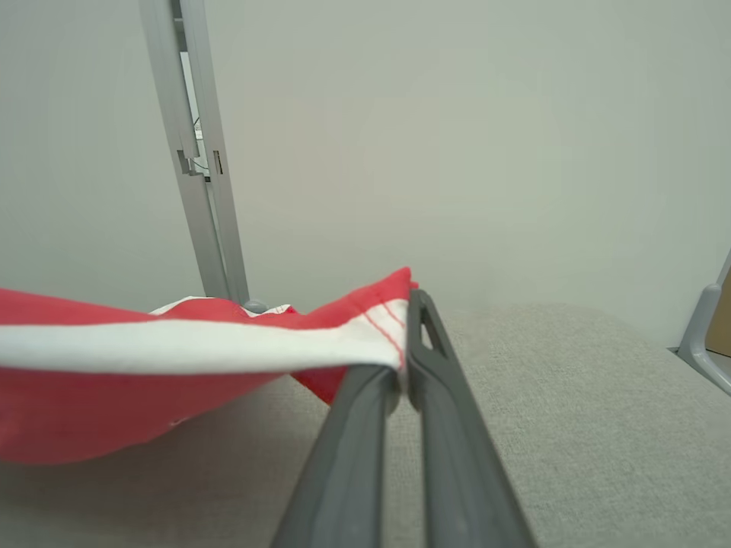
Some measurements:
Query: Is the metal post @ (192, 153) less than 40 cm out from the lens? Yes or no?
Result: No
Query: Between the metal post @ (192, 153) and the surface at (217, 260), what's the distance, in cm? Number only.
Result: 18.0
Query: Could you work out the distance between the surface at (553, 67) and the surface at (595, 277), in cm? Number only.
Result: 40.4
